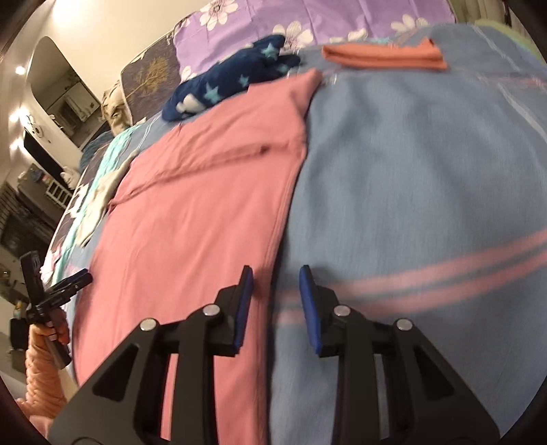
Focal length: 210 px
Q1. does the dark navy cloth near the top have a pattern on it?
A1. yes, it does

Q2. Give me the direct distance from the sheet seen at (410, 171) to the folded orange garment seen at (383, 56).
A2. Approx. 0.213 m.

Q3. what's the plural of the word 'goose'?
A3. geese

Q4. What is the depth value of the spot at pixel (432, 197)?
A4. Approx. 0.107 m.

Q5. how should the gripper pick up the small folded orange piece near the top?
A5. pinch it gently through all its layers and lift slowly so it stays folded.

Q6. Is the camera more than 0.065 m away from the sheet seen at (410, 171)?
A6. Yes.

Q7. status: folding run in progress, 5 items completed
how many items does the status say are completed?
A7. 5 items

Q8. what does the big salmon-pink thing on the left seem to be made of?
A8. it looks like it's made of soft fabric.

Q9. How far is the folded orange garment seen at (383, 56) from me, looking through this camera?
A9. Approx. 0.199 m.

